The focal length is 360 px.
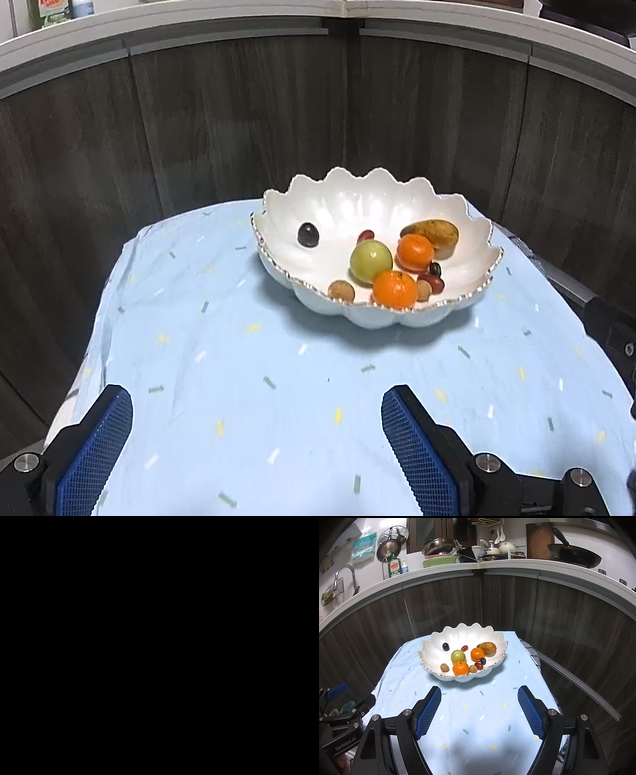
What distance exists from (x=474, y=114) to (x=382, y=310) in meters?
0.450

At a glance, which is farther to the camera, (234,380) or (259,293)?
(259,293)

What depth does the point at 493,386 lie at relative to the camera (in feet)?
0.995

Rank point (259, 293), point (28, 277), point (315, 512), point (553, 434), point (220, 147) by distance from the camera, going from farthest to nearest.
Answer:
point (220, 147) > point (28, 277) > point (259, 293) > point (553, 434) > point (315, 512)

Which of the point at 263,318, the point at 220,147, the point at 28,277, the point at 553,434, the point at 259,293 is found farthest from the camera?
the point at 220,147

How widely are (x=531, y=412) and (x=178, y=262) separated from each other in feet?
1.432

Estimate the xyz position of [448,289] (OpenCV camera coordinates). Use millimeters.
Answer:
(152, 33, 398)

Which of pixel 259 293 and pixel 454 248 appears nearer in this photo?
pixel 259 293

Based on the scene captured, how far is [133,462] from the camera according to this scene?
0.738 ft

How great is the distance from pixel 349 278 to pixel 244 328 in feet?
0.446

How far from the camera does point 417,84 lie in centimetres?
60.9

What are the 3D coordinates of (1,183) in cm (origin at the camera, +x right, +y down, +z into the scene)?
(-42.8, -11.9, 35.6)

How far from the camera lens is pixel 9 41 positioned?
0.269 metres

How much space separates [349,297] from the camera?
0.372 meters

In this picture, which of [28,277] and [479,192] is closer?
[28,277]

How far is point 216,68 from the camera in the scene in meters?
0.524

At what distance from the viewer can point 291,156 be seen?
723 millimetres

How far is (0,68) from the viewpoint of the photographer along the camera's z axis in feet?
0.908

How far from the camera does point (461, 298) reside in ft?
1.038

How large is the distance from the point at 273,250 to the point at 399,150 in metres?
0.433

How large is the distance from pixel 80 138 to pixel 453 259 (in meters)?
0.535

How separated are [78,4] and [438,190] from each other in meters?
0.969

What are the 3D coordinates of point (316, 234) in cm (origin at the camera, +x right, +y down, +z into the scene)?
(-0.1, -3.0, 46.1)
